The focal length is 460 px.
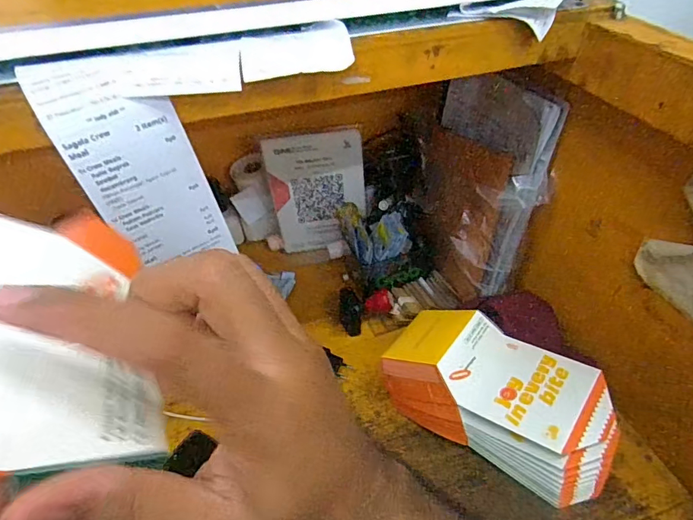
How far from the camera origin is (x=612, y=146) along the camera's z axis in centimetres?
48.0

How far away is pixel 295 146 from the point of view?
683mm

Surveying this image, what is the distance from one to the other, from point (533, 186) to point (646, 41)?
7.42 inches

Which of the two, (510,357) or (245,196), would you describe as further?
(245,196)

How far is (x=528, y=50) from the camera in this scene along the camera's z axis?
407mm

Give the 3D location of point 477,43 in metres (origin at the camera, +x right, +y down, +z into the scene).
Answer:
(0.111, -0.178, 0.391)

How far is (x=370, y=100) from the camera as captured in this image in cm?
84.0

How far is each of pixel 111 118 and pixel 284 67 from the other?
0.397 feet

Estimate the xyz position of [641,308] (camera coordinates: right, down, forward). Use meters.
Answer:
(0.314, 0.051, 0.460)

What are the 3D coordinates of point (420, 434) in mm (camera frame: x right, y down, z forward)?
(90, 210, 525)

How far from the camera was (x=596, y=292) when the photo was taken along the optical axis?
1.683 ft

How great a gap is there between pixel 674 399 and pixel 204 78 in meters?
0.526

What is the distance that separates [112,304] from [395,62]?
12.39 inches

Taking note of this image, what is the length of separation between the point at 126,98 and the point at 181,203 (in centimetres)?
8.1

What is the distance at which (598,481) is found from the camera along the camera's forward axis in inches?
17.01

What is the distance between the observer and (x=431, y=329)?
0.512 metres

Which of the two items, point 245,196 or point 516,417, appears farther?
point 245,196

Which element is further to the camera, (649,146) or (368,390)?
(368,390)

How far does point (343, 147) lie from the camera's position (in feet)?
2.262

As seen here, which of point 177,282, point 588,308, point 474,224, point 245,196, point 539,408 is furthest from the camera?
point 245,196

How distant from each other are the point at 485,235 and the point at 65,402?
51.9 cm

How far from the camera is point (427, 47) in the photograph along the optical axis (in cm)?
38.3

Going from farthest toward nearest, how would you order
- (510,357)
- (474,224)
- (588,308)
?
1. (474,224)
2. (588,308)
3. (510,357)
